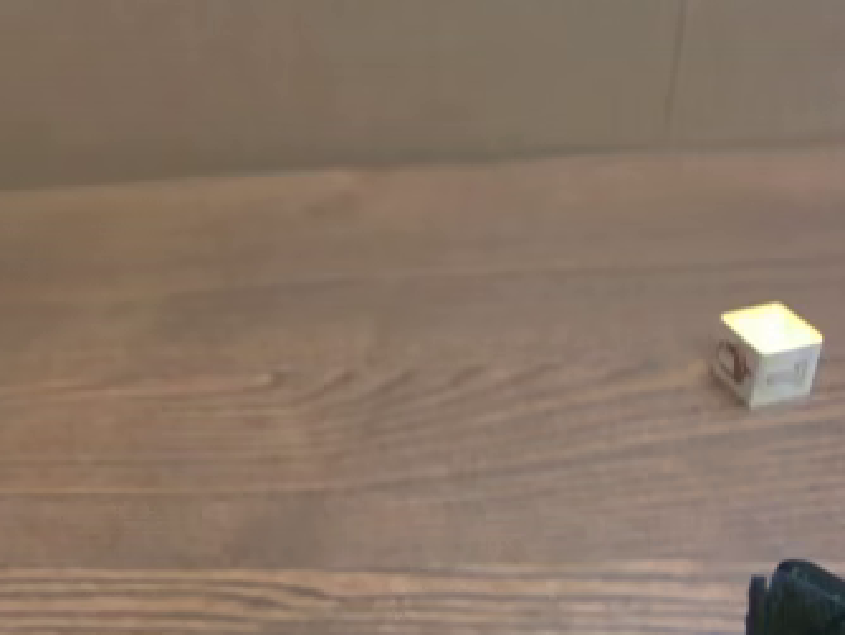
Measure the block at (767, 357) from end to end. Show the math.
Real span ≈ 4.3 cm
Opposite edges: (767, 304), (767, 403)
Apparent span = 403 − 304 = 99 px
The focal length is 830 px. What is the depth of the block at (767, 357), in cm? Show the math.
Distance from the camera = focal length × real span ÷ apparent span = 830 × 4.3 ÷ 99 = 36.1 cm
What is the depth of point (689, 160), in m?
0.566
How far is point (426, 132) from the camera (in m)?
0.609
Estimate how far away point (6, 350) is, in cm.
45.2
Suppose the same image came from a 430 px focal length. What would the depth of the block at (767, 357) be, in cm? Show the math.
Distance from the camera = focal length × real span ÷ apparent span = 430 × 4.3 ÷ 99 = 18.7 cm
